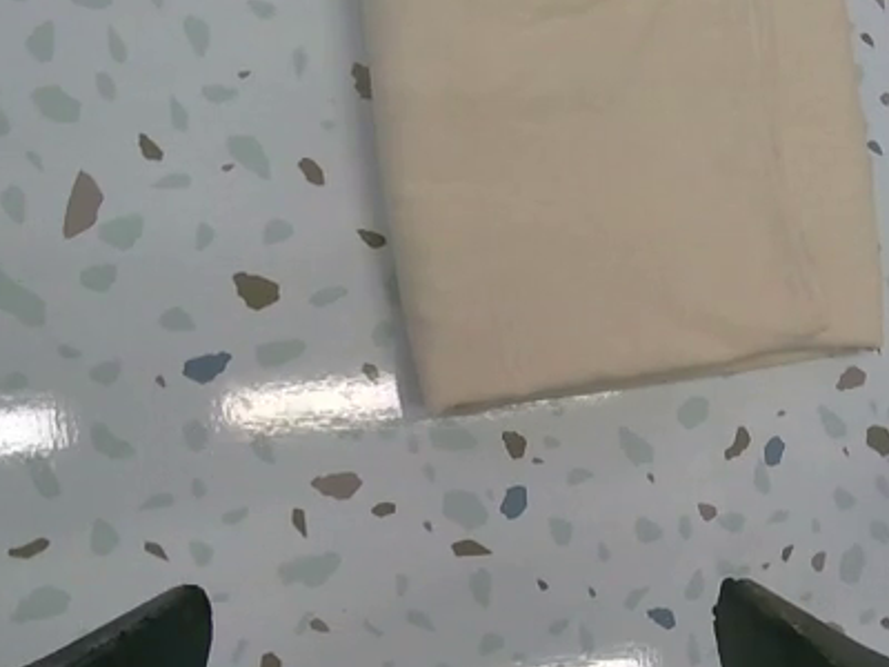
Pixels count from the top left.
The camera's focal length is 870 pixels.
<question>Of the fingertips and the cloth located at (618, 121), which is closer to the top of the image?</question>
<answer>The cloth located at (618, 121)</answer>
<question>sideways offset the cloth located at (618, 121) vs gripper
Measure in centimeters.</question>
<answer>Right: 5.8 centimeters</answer>
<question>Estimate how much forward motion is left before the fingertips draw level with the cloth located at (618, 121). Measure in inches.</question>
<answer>11.3 inches</answer>
